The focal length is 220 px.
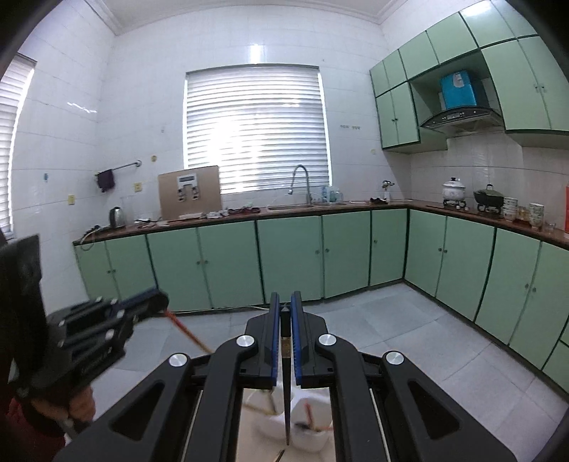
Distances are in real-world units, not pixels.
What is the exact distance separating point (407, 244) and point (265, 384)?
2.14 metres

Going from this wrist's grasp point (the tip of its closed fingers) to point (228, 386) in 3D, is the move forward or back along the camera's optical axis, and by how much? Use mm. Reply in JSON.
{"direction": "back", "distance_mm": 75}

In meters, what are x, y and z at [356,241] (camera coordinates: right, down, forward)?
(0.589, -0.004, 1.727)

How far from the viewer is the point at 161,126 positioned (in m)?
1.71

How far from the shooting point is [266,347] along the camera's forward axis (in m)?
0.08

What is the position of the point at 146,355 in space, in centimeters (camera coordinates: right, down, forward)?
(-94.2, 77.7, 112.3)

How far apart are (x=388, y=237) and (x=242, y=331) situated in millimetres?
1451

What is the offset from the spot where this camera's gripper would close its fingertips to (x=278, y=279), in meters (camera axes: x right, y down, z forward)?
(-0.045, 0.256, 1.555)

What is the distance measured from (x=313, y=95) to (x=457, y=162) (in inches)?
64.65

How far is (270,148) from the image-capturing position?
1987mm

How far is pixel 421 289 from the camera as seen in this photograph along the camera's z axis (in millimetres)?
1678

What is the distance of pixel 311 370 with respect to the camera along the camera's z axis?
0.215 ft

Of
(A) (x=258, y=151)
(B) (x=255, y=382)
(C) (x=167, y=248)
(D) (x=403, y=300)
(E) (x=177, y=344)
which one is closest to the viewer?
(B) (x=255, y=382)

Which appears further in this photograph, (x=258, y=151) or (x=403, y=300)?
(x=258, y=151)

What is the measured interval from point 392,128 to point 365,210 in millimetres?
1074

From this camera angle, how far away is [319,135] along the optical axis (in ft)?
6.68

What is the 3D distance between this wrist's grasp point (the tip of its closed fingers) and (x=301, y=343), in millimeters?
49

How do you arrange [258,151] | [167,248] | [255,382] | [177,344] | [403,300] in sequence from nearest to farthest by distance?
[255,382]
[177,344]
[167,248]
[403,300]
[258,151]

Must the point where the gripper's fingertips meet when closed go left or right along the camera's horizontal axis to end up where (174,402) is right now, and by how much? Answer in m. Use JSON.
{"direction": "left", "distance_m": 0.034}

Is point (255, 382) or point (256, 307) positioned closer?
point (255, 382)

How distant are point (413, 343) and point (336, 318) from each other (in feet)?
2.02

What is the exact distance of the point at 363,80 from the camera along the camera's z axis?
76.25 inches

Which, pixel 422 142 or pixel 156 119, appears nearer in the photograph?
pixel 422 142

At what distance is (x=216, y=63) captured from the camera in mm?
1643

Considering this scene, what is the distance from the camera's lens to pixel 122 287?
149.2 centimetres

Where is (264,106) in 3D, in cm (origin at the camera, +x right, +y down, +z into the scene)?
(-20.2, -135.7, 187.3)

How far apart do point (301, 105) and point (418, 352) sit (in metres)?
2.36
